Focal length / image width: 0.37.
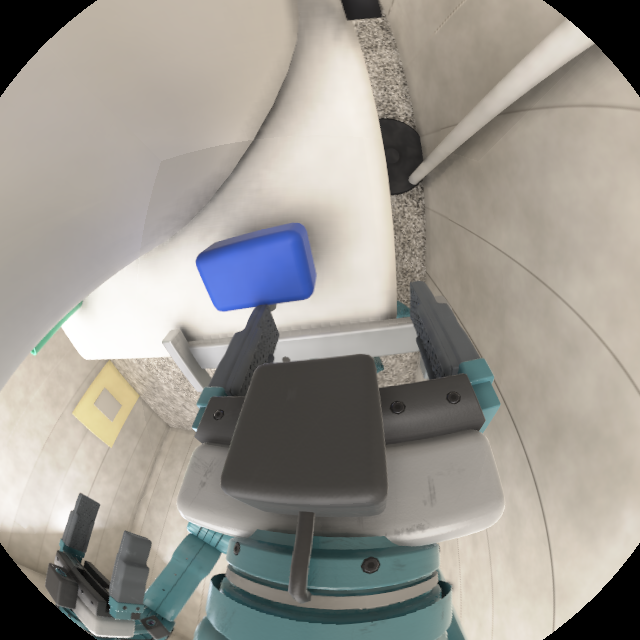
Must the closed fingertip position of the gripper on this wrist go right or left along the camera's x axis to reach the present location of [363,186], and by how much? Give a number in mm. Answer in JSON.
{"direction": "right", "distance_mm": 19}

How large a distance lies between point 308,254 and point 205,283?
0.249 feet

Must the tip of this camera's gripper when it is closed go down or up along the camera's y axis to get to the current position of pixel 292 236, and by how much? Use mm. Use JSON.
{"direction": "up", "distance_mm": 43}

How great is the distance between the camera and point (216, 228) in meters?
0.18

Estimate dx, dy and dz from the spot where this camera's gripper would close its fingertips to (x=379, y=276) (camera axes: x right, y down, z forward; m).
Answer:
(0.039, -0.031, 0.042)

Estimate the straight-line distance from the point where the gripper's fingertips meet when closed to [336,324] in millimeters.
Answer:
75

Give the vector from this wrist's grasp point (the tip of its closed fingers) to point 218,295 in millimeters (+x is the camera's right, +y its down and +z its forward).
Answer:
(-86, -11, -1)

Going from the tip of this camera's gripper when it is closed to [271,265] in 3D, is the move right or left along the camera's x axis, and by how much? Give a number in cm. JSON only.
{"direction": "left", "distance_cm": 4.4}

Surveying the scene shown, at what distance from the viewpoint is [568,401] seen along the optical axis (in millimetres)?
208

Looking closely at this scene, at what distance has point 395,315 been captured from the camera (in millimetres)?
234

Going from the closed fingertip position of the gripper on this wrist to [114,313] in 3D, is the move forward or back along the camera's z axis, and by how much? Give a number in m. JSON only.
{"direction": "forward", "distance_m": 0.088}

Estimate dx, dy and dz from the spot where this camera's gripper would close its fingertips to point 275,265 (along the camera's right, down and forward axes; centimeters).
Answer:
(-4.1, -2.7, -1.6)

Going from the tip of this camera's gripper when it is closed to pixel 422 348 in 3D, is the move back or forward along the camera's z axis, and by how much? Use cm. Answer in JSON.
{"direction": "back", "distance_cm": 3.4}

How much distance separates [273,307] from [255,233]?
2.24 inches

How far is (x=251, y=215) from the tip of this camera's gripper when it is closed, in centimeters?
10.5

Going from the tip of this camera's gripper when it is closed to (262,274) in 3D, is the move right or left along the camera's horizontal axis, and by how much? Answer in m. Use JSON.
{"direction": "left", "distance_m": 0.050}

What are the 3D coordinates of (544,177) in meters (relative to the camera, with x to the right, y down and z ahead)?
(0.356, -0.226, 0.198)

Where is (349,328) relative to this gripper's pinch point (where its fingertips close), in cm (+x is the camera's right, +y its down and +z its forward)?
(1.4, 1.5, 6.3)

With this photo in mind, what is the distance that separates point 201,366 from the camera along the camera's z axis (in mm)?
266

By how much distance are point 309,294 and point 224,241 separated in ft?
0.24
